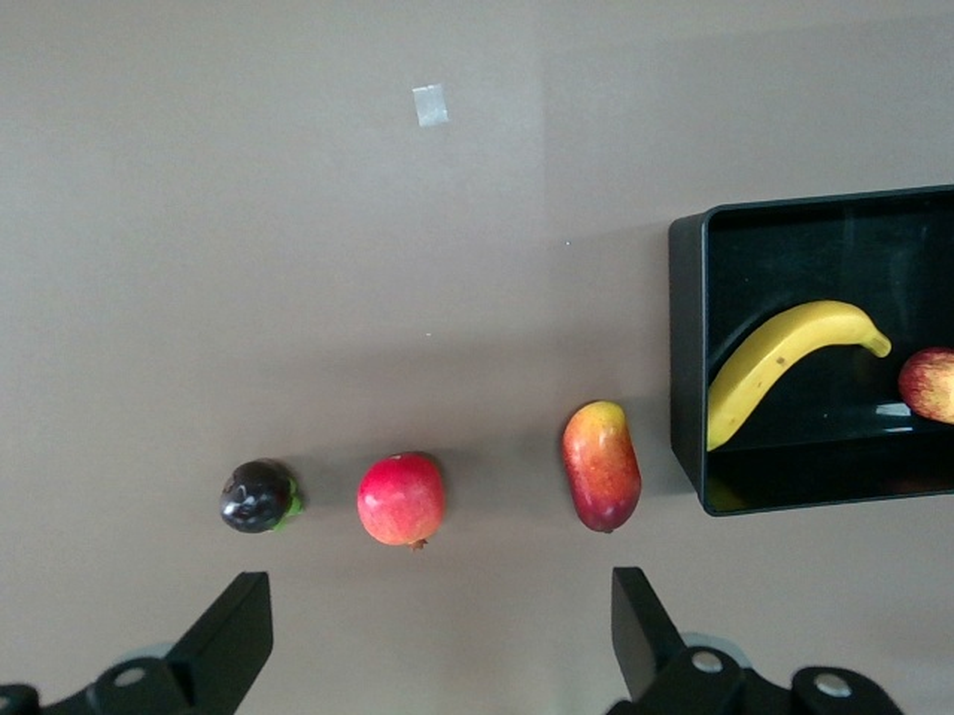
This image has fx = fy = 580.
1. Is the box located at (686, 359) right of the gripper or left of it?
right
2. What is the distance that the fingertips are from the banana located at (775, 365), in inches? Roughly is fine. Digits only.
17
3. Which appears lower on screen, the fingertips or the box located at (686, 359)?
the fingertips
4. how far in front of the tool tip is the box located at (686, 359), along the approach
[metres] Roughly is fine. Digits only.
0.32
